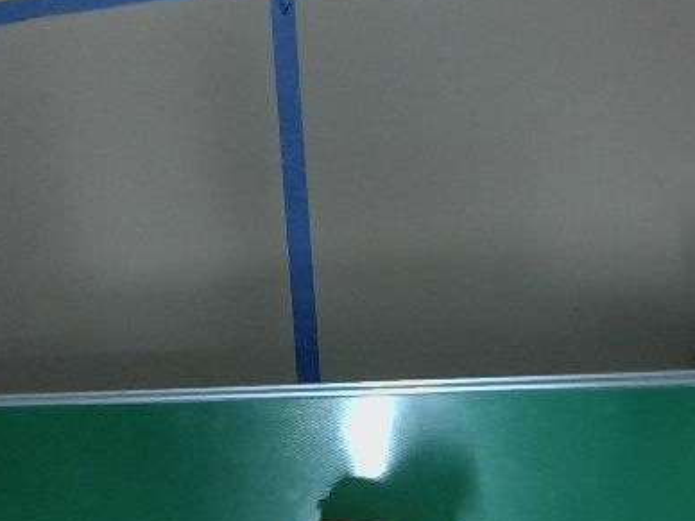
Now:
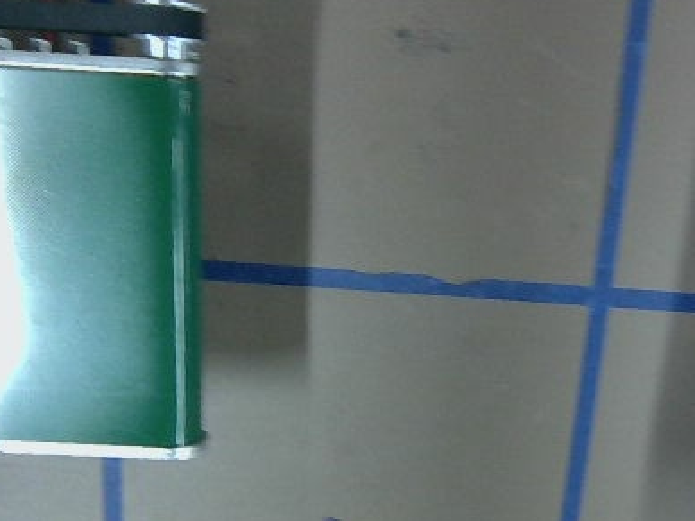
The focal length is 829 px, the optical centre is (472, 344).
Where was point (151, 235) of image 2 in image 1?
out of view
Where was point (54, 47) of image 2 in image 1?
out of view
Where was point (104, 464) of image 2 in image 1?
out of view
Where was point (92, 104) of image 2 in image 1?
out of view
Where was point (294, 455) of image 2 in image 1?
out of view
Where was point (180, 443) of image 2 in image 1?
out of view
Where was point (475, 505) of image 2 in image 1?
out of view
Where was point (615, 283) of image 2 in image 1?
out of view
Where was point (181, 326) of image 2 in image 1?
out of view
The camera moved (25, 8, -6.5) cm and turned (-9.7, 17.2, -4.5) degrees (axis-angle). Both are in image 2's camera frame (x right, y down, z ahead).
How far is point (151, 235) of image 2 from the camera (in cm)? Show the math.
Same point in image 1: out of view, so can't triangulate
Depth by eye ≈ 32.5 cm
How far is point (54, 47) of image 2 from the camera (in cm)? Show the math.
Same point in image 1: out of view, so can't triangulate
Depth by eye ≈ 31.5 cm
